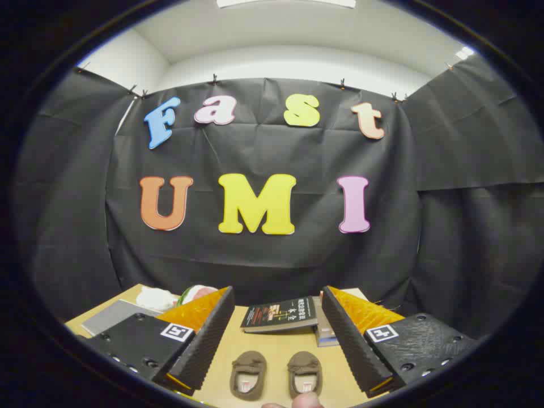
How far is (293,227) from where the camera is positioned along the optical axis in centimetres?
81.5

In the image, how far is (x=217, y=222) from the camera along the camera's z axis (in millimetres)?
822

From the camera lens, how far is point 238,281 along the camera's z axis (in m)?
0.782

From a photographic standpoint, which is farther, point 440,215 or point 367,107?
point 367,107

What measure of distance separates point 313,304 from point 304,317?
0.072m

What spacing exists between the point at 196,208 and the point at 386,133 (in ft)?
3.781

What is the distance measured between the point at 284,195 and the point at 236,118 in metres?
0.543

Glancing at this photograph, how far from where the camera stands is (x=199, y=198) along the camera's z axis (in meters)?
0.836

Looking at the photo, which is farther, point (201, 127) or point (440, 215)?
point (201, 127)

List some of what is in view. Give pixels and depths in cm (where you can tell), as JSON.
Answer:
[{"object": "flat grey board", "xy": [113, 316]}, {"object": "dark-covered book", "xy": [280, 314], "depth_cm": 50.8}]

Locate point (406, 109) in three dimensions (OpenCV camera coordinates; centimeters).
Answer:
(91.4, -77.4, 83.6)

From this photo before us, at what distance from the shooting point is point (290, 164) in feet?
2.757

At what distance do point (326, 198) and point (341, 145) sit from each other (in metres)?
0.330

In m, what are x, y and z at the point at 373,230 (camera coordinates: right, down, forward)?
(0.509, 0.152, 0.808)

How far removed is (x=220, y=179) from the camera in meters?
0.839

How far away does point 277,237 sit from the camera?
81.1 centimetres

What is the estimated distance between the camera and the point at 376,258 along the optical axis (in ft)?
2.579
